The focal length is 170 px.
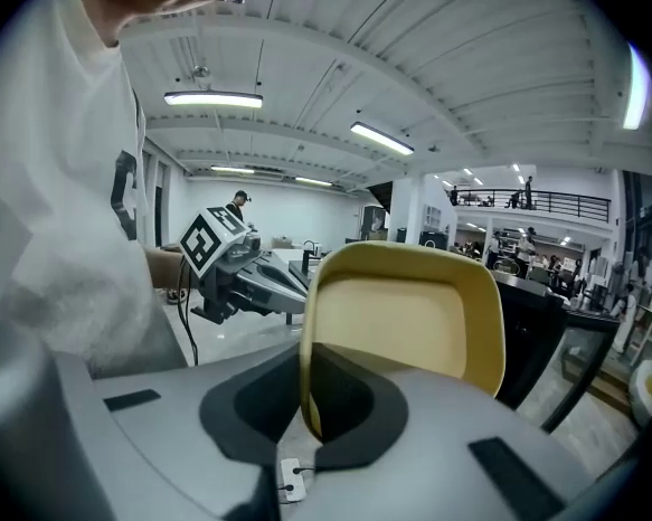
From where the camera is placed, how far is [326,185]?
4844 millimetres

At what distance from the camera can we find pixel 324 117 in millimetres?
2158

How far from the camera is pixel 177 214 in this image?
323.5 centimetres

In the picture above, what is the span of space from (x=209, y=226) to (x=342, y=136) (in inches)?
134.17

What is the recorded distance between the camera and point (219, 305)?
213mm

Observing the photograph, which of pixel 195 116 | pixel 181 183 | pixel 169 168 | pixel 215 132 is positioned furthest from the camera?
pixel 181 183

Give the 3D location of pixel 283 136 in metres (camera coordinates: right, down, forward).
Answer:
(-0.698, -2.131, 2.454)

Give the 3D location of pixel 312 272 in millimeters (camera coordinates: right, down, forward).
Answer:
(-108, 96, 1362)

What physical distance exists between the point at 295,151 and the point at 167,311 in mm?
3840

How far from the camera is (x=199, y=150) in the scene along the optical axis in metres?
2.779

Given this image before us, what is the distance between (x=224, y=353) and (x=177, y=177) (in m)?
4.361

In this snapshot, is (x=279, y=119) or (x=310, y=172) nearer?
(x=279, y=119)

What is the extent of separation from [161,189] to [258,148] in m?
2.459

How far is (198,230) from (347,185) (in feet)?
17.312

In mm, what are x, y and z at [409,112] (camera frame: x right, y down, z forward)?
(1201, -2025, 1772)

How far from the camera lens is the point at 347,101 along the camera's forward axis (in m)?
1.741

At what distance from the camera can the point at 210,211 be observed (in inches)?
7.41

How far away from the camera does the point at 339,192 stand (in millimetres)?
4925

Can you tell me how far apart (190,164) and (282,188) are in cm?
264.5

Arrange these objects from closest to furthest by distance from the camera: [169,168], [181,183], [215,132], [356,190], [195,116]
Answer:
[195,116] → [215,132] → [169,168] → [181,183] → [356,190]

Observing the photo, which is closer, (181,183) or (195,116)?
(195,116)

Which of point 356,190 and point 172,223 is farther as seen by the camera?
point 356,190

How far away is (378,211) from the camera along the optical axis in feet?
15.287
